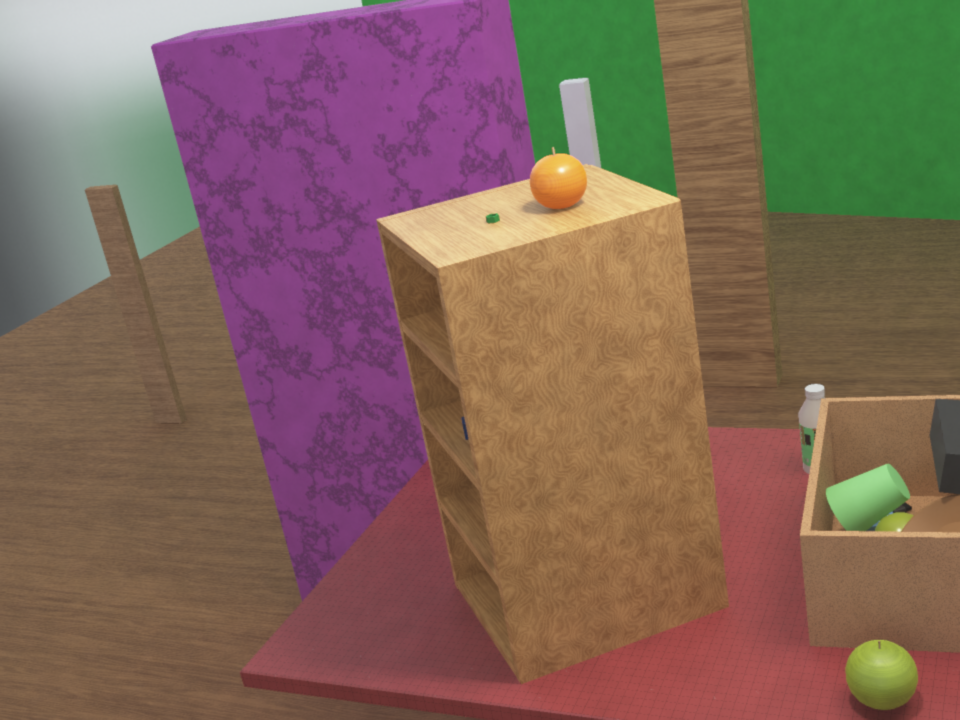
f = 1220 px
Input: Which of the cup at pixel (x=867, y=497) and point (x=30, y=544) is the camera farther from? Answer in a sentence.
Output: Measured from the camera, the farther of the cup at pixel (x=867, y=497) and point (x=30, y=544) is point (x=30, y=544).
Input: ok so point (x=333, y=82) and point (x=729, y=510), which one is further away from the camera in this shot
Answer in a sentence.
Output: Between point (x=729, y=510) and point (x=333, y=82), the one that lies farther from the camera is point (x=333, y=82).
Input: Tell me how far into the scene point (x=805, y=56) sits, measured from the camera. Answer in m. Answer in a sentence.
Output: In this image, the depth of point (x=805, y=56) is roughly 5.20m.
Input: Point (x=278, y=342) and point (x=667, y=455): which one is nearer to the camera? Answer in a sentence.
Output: From the camera's viewpoint, the closer of point (x=278, y=342) and point (x=667, y=455) is point (x=667, y=455).
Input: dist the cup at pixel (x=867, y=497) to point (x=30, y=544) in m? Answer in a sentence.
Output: distance from the cup at pixel (x=867, y=497) to point (x=30, y=544) is roughly 2.88m
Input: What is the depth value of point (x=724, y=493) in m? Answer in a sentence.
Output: Measured from the camera, point (x=724, y=493) is 2.02m away.
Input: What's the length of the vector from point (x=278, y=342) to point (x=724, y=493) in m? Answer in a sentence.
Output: The estimated distance from point (x=724, y=493) to point (x=278, y=342) is 1.18m.
